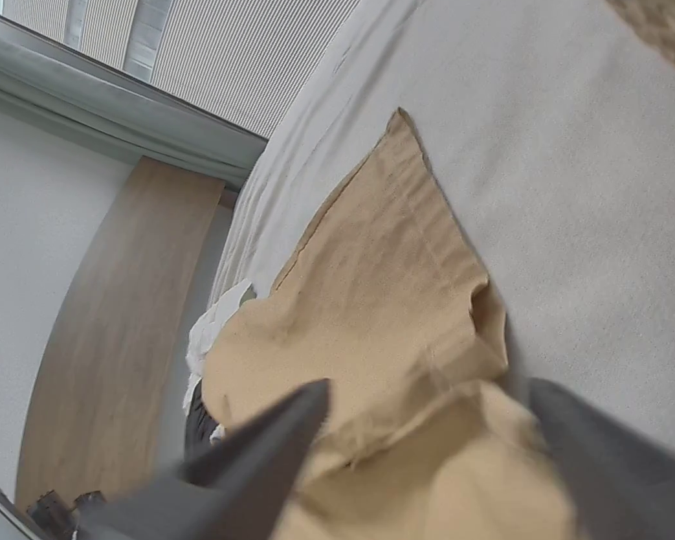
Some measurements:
**How much distance separates the camera from the surface at (237,17) (m)? Digits only.**
0.918

**Which is farther from the spot the photo was taken from, the surface at (173,292) or the surface at (607,276)?**
surface at (173,292)

**For this image, determine the depth of the surface at (128,153). I need it in m. Digits only.**
1.340

**Say whether the surface at (227,60) sits closer to the lens than the surface at (624,302) does.**
no

**I want to know how far the surface at (622,67) is from the camera. I need it in m. Digits only.**
0.084

